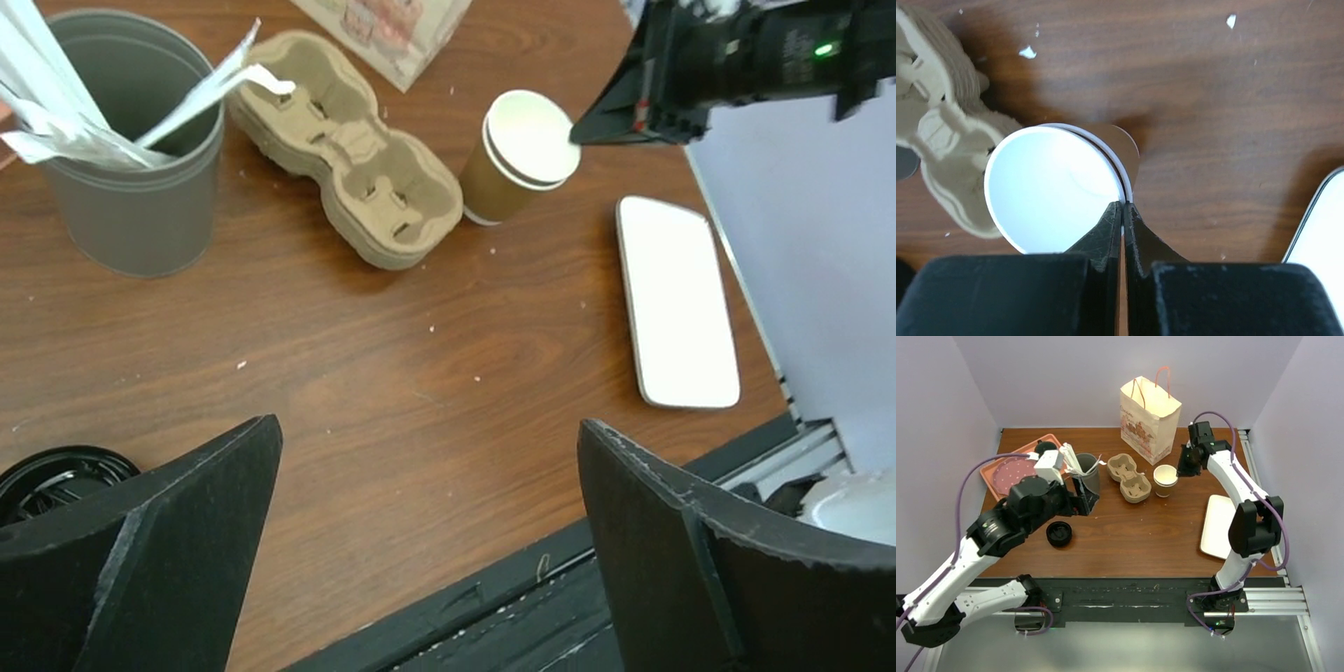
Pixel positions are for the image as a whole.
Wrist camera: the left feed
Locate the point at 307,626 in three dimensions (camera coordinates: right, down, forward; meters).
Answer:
(-0.113, 0.216, 0.409)

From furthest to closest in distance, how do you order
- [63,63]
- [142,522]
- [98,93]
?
[98,93], [63,63], [142,522]

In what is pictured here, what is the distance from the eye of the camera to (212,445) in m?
0.117

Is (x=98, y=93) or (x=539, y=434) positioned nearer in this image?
(x=98, y=93)

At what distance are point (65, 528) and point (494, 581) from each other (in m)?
0.459

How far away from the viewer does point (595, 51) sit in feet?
2.431

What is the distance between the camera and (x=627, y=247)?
2.035 feet

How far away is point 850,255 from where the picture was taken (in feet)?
2.213

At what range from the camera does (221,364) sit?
432 mm

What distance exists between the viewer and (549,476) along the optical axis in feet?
1.752

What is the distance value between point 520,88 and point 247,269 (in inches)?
15.95

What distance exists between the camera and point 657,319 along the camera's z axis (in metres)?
0.611

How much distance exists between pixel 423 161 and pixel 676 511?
44.1 cm

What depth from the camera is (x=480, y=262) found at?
1.856 feet

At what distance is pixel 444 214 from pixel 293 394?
20.2 cm

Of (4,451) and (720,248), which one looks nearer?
(4,451)

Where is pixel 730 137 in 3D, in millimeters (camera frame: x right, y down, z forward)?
(391, -290, 773)
